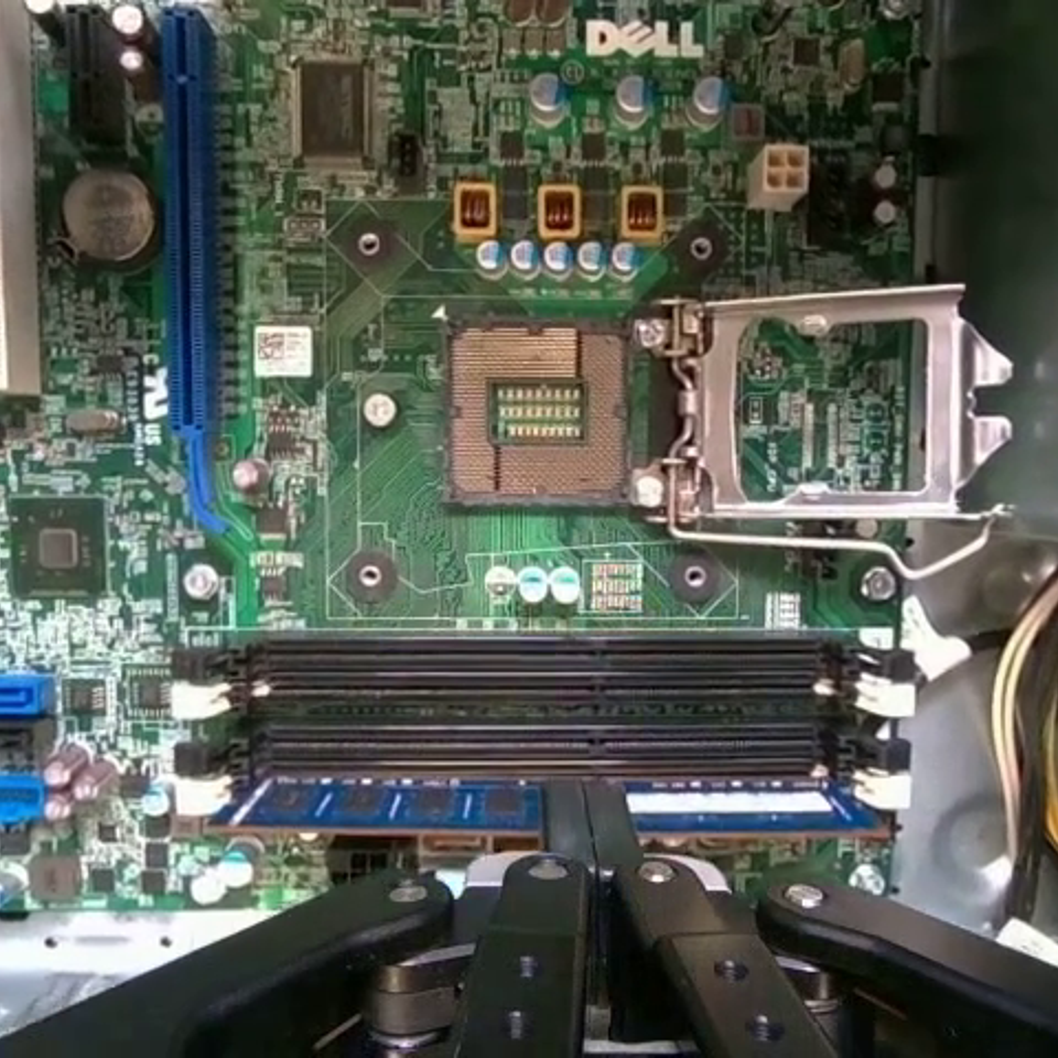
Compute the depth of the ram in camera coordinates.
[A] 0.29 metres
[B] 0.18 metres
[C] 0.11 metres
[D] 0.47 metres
[B] 0.18 metres
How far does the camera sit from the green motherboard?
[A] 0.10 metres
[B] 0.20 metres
[B] 0.20 metres
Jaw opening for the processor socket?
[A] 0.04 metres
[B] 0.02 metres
[A] 0.04 metres
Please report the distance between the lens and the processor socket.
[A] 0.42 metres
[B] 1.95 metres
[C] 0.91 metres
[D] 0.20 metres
[D] 0.20 metres
